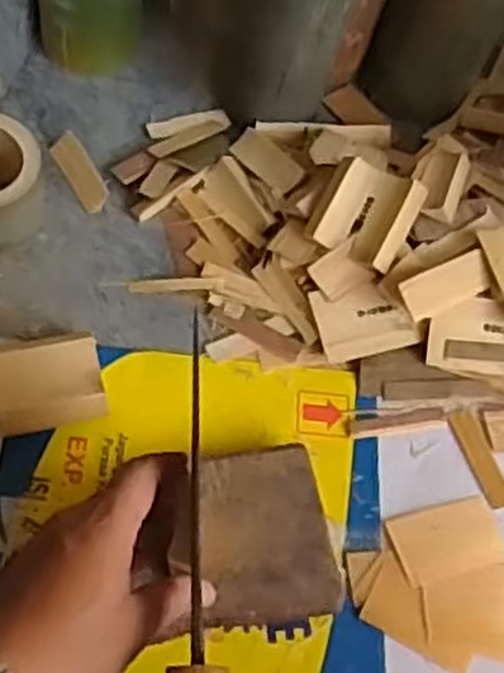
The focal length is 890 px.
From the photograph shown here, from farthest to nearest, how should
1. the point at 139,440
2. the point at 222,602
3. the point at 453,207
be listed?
1. the point at 453,207
2. the point at 139,440
3. the point at 222,602

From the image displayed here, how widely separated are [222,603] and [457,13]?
1.534 feet

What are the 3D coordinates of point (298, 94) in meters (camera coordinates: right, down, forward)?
(0.037, -0.198, 0.721)

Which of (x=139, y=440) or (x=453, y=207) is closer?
(x=139, y=440)

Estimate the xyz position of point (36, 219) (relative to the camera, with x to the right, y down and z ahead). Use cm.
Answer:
(-16.6, -9.0, 67.1)

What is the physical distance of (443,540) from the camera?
603 millimetres

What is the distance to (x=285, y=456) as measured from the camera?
589 mm

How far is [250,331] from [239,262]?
0.191ft

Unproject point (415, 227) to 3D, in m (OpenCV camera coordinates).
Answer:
(0.123, -0.083, 0.674)

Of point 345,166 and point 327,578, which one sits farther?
point 345,166

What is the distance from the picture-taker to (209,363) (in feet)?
2.135

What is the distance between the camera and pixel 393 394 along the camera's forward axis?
65.0cm

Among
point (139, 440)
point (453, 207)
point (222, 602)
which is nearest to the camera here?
point (222, 602)

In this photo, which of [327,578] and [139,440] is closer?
[327,578]

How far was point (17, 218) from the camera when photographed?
0.644m

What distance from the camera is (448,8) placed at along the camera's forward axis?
0.686m

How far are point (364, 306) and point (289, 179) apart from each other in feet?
0.417

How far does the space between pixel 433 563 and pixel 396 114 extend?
1.246ft

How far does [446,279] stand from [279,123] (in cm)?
20.8

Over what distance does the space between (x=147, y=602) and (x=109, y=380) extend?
0.694 feet

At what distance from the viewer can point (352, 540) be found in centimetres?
60.1

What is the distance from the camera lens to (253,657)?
0.552 metres

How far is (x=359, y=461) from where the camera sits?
62.7 cm
